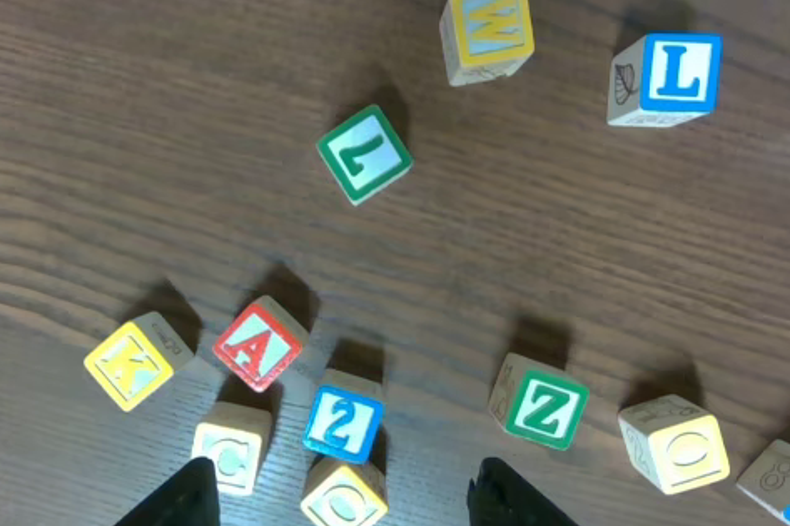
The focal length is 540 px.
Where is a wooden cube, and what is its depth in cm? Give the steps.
Location: (132, 363)
Endpoints: (102, 388), (173, 329)
Size in the image = sqrt((173 - 102)^2 + (388 - 329)^2) = 92 px
True size ≈ 4.0 cm
Distance from the camera = focal length * true size / size in the image = 540 * 4.0 / 92 = 23.5 cm
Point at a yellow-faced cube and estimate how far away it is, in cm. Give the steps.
Location: (672, 431)
Endpoints: (660, 398), (689, 490)
Size in the image = sqrt((689 - 660)^2 + (490 - 398)^2) = 96 px
True size ≈ 4.1 cm
Distance from the camera = focal length * true size / size in the image = 540 * 4.1 / 96 = 23.1 cm
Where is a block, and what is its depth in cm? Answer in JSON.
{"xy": [667, 69], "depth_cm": 21.4}
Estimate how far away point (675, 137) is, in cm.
24.5
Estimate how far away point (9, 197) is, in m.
0.26
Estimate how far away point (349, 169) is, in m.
0.22
